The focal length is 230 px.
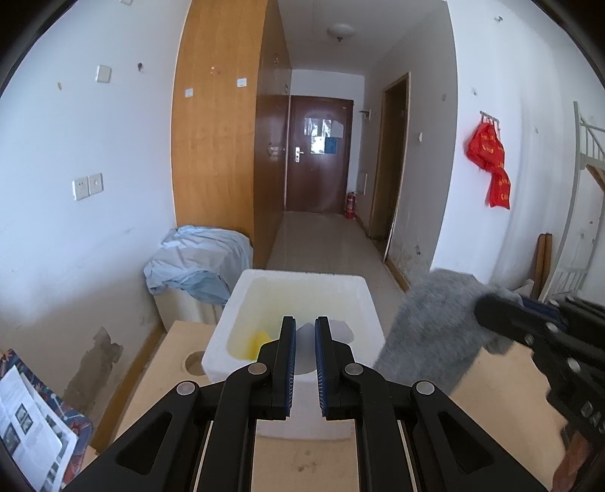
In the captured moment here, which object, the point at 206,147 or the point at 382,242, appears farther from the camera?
the point at 382,242

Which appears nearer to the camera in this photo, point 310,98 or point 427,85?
point 427,85

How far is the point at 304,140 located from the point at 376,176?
145.5cm

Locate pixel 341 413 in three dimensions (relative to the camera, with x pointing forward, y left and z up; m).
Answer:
(0.065, -0.012, -0.049)

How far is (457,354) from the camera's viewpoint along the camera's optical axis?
105mm

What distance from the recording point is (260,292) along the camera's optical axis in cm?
31.8

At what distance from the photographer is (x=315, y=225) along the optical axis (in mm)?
3347

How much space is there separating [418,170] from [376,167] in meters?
1.127

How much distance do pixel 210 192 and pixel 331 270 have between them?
4.307 feet

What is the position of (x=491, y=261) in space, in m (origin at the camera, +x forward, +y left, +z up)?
(1.486, -1.578, 0.020)

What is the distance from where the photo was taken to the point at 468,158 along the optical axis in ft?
3.720

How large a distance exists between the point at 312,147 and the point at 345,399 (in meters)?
3.909

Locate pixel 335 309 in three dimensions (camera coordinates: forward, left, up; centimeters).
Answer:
(33.0, -4.6, -6.7)

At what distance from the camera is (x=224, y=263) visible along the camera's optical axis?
3.934 feet

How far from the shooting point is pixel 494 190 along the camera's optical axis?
1168 millimetres

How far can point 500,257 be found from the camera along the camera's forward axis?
57.84 inches

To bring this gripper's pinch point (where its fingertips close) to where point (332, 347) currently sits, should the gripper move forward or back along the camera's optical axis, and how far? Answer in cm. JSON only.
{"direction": "back", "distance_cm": 3.9}

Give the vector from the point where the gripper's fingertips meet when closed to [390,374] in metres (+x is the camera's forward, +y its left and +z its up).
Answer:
(0.003, -0.057, -0.038)

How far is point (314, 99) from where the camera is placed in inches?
120.95

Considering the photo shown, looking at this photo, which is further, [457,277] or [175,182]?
[175,182]

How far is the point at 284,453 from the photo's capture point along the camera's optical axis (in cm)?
22.9

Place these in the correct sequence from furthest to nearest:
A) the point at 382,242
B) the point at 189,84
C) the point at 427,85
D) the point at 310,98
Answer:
the point at 310,98
the point at 382,242
the point at 427,85
the point at 189,84

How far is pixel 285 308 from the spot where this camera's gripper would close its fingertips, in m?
0.206

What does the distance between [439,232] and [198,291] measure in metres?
1.547

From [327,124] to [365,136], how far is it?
0.668m

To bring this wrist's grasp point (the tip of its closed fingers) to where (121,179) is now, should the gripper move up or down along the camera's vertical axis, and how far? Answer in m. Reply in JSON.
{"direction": "up", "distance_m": 0.447}

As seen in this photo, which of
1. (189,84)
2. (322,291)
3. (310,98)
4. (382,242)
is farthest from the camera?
(310,98)
